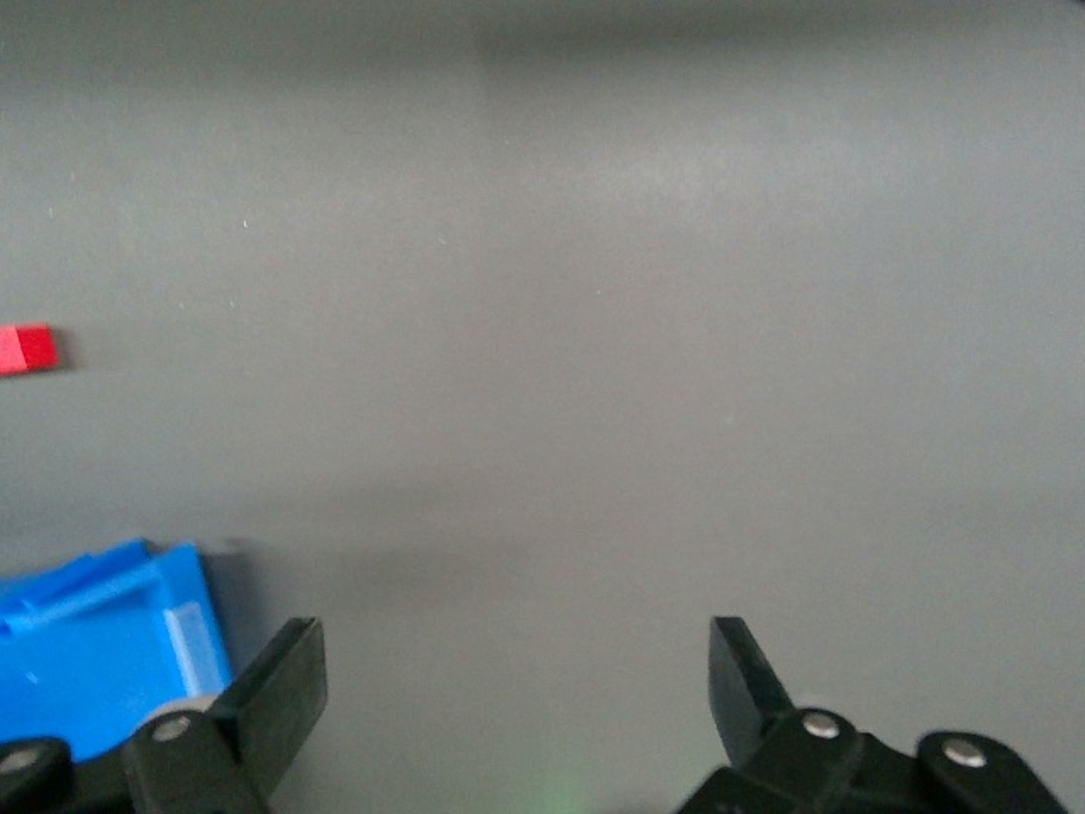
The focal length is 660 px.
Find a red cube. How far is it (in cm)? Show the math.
Position in the image: (29, 350)
Edge pixels: (28, 326), (30, 372)
Apparent size = √((30 − 28)² + (372 − 326)²) = 46 px
Real size ≈ 4.0 cm
Distance = focal length × real size ÷ apparent size = 660 × 4.0 ÷ 46 = 57.4 cm
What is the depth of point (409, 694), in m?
0.649
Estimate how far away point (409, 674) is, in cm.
64.4
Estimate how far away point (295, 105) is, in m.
0.542
